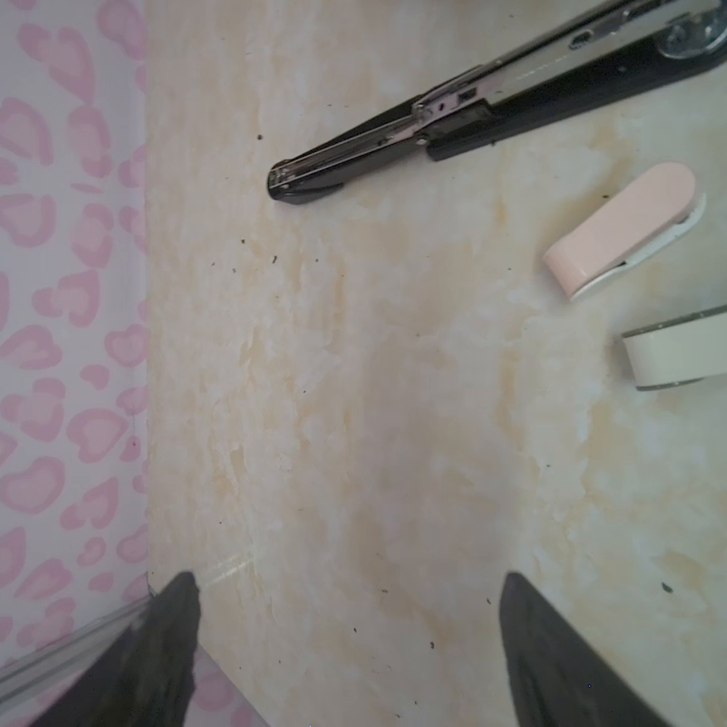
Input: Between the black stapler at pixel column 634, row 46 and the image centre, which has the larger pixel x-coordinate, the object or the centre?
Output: The object
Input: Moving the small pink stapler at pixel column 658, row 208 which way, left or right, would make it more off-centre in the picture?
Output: Right
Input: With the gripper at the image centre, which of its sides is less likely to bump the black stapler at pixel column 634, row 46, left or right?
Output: Left
